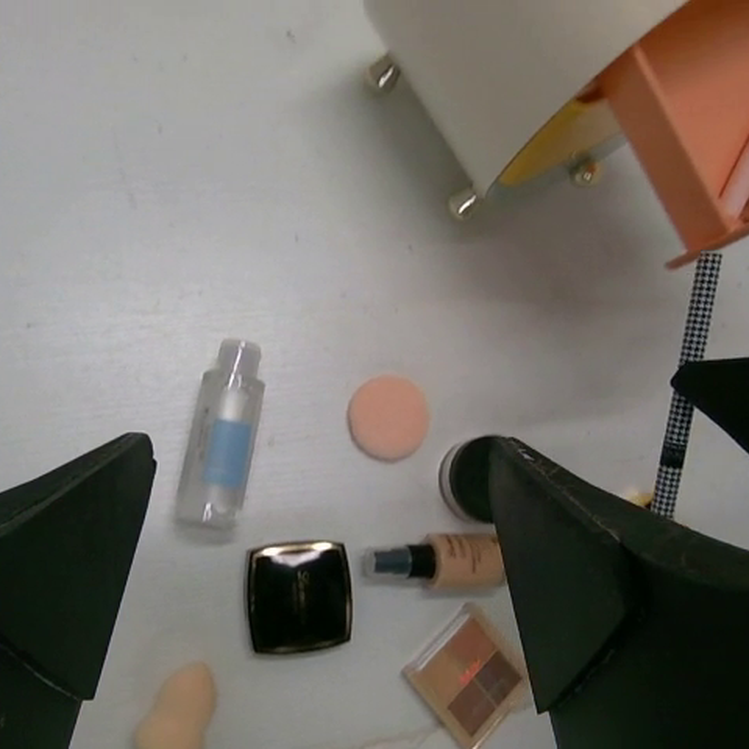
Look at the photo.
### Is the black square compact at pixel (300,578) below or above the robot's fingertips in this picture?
The black square compact at pixel (300,578) appears below the robot's fingertips in the picture.

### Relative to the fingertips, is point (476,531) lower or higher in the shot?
In the shot, point (476,531) appears lower than the fingertips.

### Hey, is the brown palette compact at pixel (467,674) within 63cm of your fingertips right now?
Yes

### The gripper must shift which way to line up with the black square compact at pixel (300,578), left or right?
My answer: left.

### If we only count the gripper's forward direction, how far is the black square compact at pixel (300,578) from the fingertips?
6.6cm forward.

